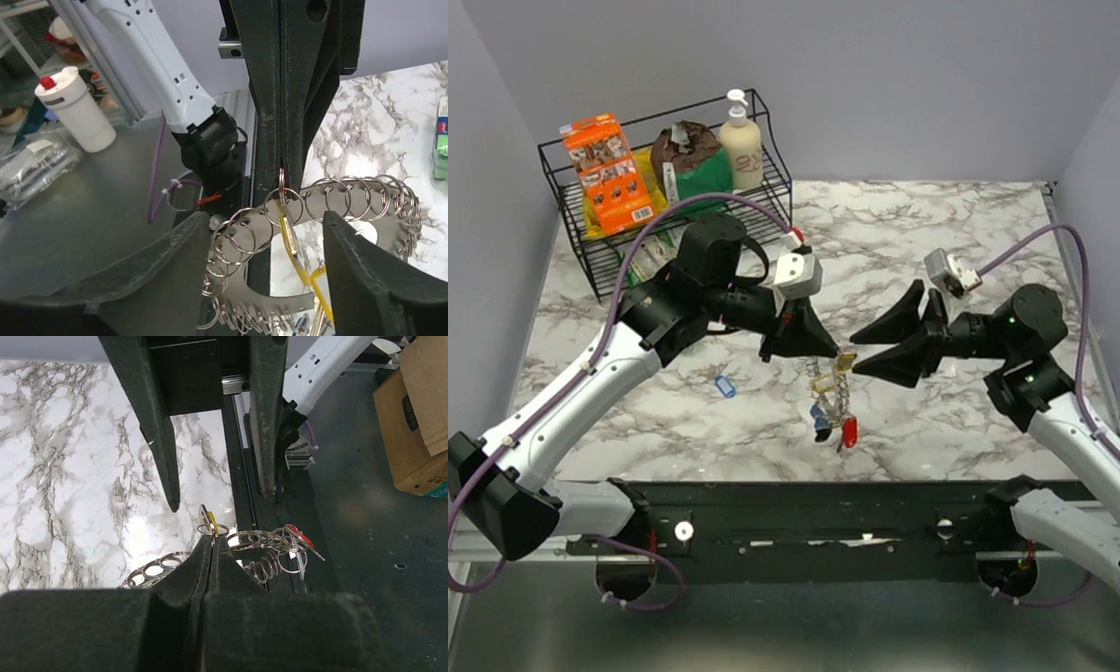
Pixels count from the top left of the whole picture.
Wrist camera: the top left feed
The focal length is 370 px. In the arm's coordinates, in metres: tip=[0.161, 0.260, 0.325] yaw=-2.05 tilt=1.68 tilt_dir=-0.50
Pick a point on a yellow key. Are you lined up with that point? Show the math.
Yellow key: pixel (291, 242)
Where the gripper would land if lowered vertically: (292, 293)
Gap right in the picture ≈ 0.007 m
Gap up in the picture ≈ 0.004 m
Picture right, in the arm's axes = (cos(yaw), sin(yaw)) = (cos(-2.05), sin(-2.05)) = (-0.461, -0.887)
Picture up, in the arm's axes = (-sin(yaw), cos(yaw)) = (0.887, -0.461)
Move = gap right * picture right + gap up * picture up = 0.007 * (-0.461, -0.887) + 0.004 * (0.887, -0.461) = (0.000, -0.008) m
Goal = tip + move = (0.161, 0.260) + (0.000, -0.008) = (0.161, 0.252) m
Length of the move = sqrt(0.000^2 + (-0.008)^2) = 0.008 m
Lined up (within 0.02 m)? 0.008 < 0.02, so yes
